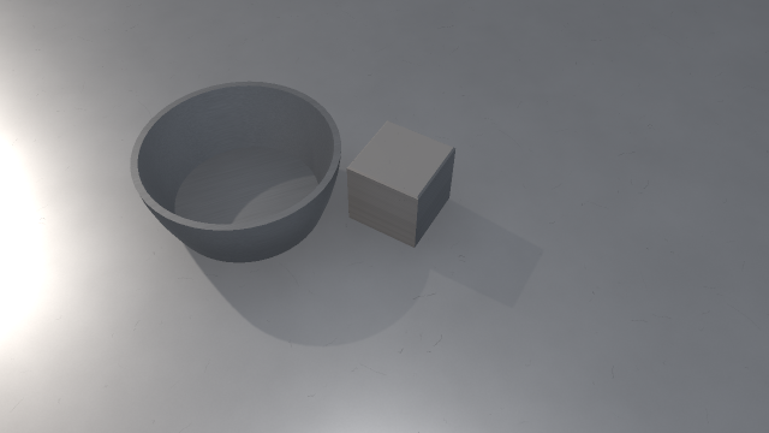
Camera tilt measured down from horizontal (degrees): 51
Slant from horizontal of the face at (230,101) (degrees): 79
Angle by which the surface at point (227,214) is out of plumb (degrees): 90
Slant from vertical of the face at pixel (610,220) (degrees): 90
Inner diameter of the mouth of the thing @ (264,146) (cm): 10.4
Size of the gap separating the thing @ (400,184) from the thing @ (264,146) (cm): 0.5
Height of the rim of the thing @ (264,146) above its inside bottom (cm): 4.0
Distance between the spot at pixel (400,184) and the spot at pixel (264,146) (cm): 11.3
